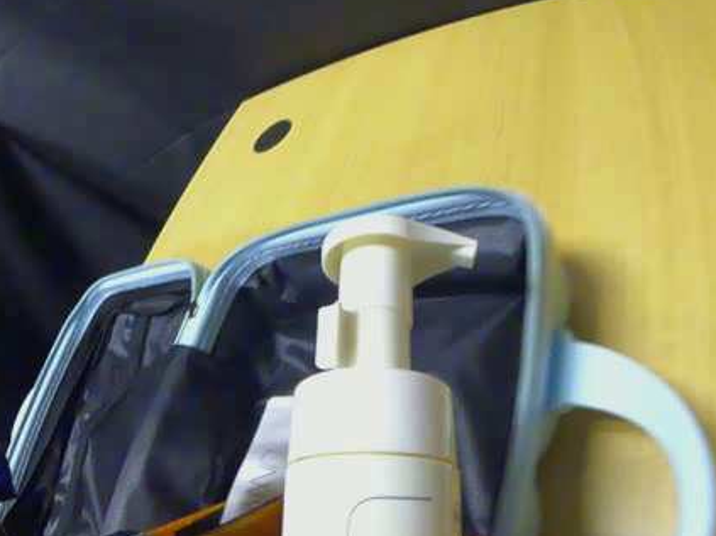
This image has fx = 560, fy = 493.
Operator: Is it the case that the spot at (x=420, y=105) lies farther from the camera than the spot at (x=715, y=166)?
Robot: yes
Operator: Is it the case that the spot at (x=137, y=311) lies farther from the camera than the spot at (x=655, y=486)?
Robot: yes
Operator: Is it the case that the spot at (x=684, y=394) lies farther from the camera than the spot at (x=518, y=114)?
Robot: no
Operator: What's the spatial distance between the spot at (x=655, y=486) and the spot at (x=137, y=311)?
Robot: 453 mm
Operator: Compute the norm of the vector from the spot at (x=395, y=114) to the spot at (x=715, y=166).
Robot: 324 mm
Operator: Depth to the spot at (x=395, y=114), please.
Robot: 528 mm
